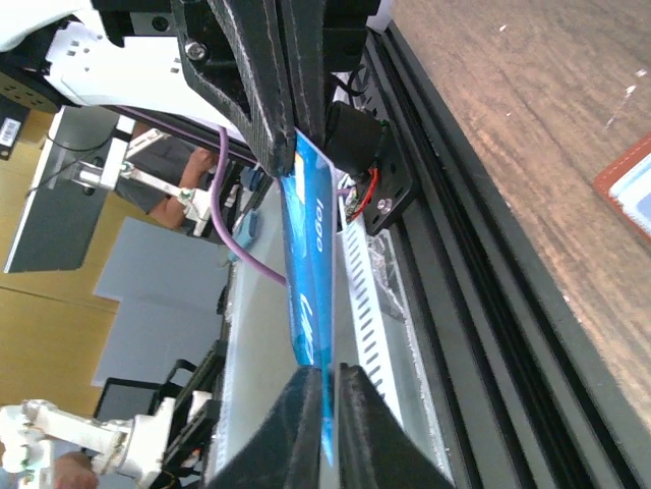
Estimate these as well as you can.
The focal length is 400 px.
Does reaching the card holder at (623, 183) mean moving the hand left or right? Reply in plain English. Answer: Compared with the jaws, the card holder is off to the right.
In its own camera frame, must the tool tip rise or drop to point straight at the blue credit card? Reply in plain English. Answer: In my own camera frame, to point at the blue credit card I have to go up.
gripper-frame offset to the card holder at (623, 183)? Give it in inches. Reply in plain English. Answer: Measured from the fingertips in the gripper's frame, the card holder at (623, 183) lies 5.3 inches right, 0.8 inches up and 4.1 inches forward.
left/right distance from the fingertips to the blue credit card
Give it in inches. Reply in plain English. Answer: Taken left-right from the claw, the blue credit card is located 0.2 inches left.
